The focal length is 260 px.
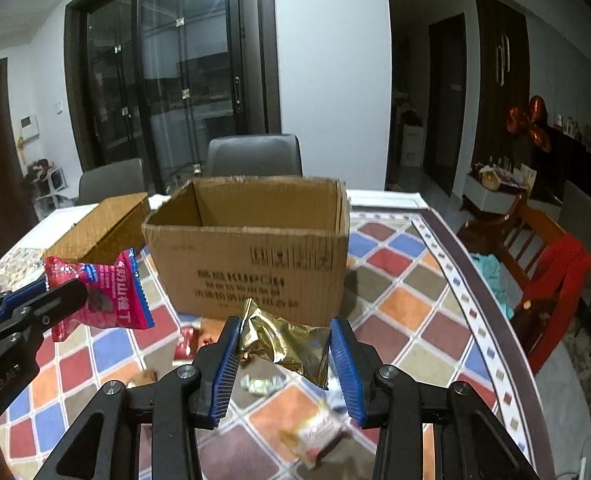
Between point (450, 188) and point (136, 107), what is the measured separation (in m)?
3.061

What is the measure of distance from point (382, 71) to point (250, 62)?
2.379 ft

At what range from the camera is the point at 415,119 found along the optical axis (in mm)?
3051

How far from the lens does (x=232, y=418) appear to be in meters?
0.223

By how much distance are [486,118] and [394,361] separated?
2533 millimetres

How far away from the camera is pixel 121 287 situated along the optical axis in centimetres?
14.0

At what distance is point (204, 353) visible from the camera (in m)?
0.086

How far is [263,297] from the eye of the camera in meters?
0.295

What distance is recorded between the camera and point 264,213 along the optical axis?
1.305ft

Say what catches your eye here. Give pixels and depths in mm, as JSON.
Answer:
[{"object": "blurred pale-and-brown packet", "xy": [316, 434], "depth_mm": 187}, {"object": "small silvery sweet", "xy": [260, 384], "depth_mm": 252}, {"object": "crumpled gold foil packet", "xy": [283, 342], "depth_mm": 108}, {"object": "cardboard box", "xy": [249, 257], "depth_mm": 262}, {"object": "small red wrapper", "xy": [188, 344], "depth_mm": 286}]

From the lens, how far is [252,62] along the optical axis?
3.979 feet

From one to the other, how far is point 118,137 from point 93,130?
28.0cm

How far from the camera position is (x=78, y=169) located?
1.487 metres

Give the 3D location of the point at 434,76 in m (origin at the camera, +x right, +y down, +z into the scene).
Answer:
(1.780, -2.101, 2.467)

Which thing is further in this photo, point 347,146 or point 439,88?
point 439,88

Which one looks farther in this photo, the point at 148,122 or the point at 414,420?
the point at 148,122

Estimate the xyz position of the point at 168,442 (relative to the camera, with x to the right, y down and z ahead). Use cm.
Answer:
(-3.0, 4.7, 4.2)

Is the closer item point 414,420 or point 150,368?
point 414,420
